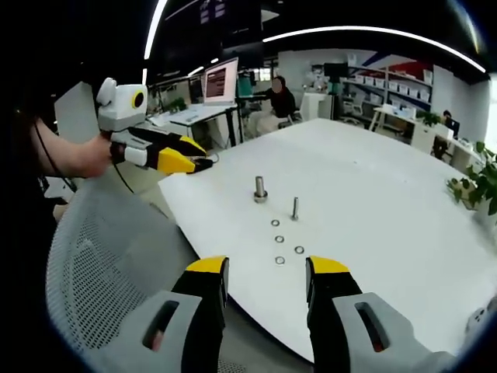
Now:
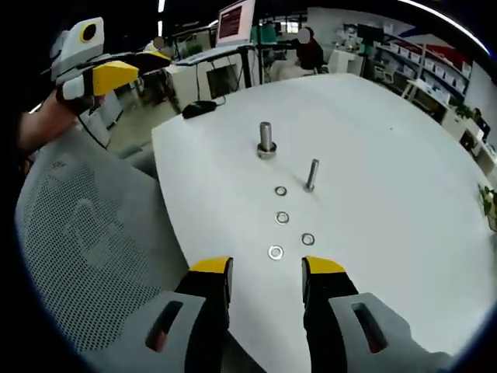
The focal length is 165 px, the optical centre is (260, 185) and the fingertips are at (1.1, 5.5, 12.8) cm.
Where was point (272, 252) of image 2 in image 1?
[276, 261]
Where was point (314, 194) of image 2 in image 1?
[301, 221]
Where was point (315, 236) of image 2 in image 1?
[304, 247]
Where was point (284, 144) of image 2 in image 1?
[273, 190]
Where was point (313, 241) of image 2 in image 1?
[303, 250]
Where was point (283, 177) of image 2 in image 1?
[275, 213]
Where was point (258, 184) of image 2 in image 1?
[257, 220]
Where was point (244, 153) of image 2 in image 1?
[243, 200]
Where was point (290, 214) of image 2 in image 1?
[285, 236]
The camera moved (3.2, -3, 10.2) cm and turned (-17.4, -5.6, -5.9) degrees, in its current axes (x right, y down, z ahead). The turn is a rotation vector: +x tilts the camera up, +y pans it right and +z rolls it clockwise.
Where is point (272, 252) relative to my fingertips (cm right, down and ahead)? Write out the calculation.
Same point in image 1: (276, 261)
Lens distortion: too large to triangulate
Depth by eye ≈ 18.9 cm
Right of the camera ≈ 1.4 cm
Down from the camera ≈ 8.2 cm
Offset = (right, down, depth) - fingertips = (1.4, 8.2, 18.9) - (1.1, 5.5, 12.8) = (0.3, 2.7, 6.1) cm
Would closing now pinch that exact spot? no
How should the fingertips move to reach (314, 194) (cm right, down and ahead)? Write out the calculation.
Same point in image 1: (301, 221)
Lens distortion: too large to triangulate
Depth by eye ≈ 23.7 cm
Right of the camera ≈ 8.1 cm
Down from the camera ≈ 1.3 cm
Offset = (right, down, depth) - fingertips = (8.1, 1.3, 23.7) - (1.1, 5.5, 12.8) = (7.0, -4.2, 10.9) cm
Would closing now pinch that exact spot? no
